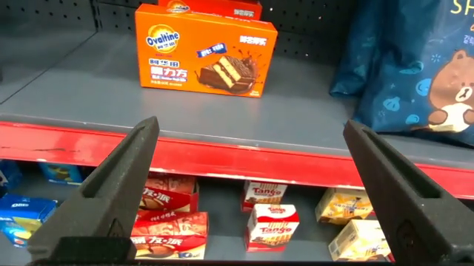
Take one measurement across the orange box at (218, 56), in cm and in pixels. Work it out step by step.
Actual size ~ 17.4 cm
Edges: (137, 44), (269, 64)
Size in the image = sqrt((269 - 137)**2 + (64 - 44)**2) = 134 px
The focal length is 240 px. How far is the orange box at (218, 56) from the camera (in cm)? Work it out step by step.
Depth = focal length * actual size / size in the image = 240 * 17.4 / 134 = 31.2 cm
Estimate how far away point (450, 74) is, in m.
0.278
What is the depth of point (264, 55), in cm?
32.2
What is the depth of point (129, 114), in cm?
29.0
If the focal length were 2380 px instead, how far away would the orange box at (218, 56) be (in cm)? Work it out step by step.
Depth = focal length * actual size / size in the image = 2380 * 17.4 / 134 = 309.0 cm
